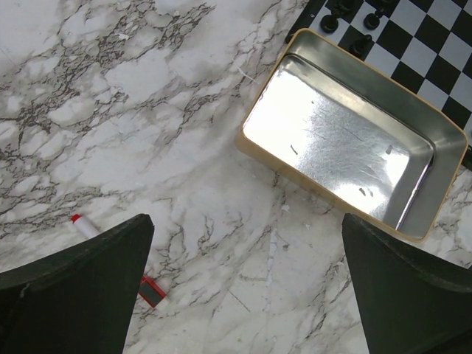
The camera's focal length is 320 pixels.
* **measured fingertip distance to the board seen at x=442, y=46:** 317 mm
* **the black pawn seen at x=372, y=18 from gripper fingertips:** 278 mm
